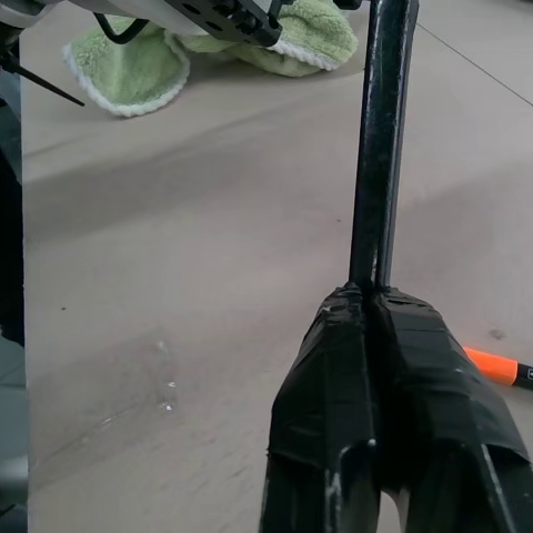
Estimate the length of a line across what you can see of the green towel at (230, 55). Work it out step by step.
True size: about 23.6 cm
Edges: (76, 77), (356, 38)
Size in pixels = sqrt((356 - 76)^2 + (77 - 38)^2) = 283 px
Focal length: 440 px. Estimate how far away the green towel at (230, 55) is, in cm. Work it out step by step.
Depth = focal length * true size / size in pixels = 440 * 23.6 / 283 = 36.7 cm
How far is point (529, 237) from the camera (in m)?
0.261
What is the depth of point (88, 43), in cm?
35.3
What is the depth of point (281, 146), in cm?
32.7
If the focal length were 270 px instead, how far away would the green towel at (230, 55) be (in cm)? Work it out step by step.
Depth = focal length * true size / size in pixels = 270 * 23.6 / 283 = 22.5 cm
